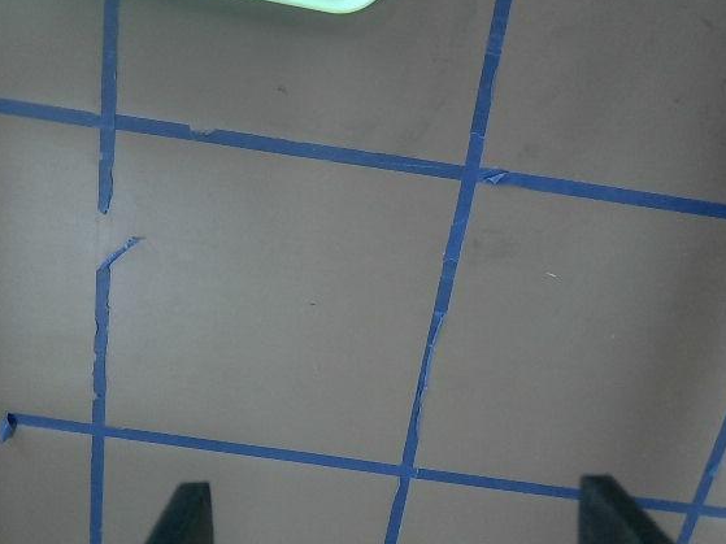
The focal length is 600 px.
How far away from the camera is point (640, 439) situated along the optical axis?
1.540 ft

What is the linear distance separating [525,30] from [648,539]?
33.7 centimetres

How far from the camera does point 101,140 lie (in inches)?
15.66

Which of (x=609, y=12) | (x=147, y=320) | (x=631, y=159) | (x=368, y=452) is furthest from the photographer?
(x=368, y=452)

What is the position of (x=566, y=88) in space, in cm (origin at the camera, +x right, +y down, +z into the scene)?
(13.1, -11.8, 39.2)

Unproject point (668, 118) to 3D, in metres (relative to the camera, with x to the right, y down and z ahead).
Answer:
(0.199, -0.100, 0.399)

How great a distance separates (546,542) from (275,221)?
342 mm

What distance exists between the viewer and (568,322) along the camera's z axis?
17.34 inches

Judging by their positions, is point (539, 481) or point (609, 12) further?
point (539, 481)

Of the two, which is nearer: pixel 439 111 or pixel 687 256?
pixel 439 111

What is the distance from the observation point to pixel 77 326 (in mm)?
436

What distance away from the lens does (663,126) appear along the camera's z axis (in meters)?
0.400

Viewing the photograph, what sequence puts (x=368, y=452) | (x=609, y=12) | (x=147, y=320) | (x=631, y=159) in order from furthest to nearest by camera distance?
(x=368, y=452) → (x=147, y=320) → (x=631, y=159) → (x=609, y=12)

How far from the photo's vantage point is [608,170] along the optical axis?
1.340 ft

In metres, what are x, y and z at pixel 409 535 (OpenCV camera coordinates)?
(0.038, 0.216, 0.494)

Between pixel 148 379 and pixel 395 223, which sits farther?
pixel 148 379

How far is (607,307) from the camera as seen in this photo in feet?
1.434

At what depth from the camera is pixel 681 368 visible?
0.452 metres

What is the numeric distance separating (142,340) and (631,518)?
1.261 ft

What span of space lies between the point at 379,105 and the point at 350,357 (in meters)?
0.181

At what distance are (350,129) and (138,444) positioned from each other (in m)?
0.292

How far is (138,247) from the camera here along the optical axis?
16.52 inches

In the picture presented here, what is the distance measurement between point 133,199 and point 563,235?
11.69 inches
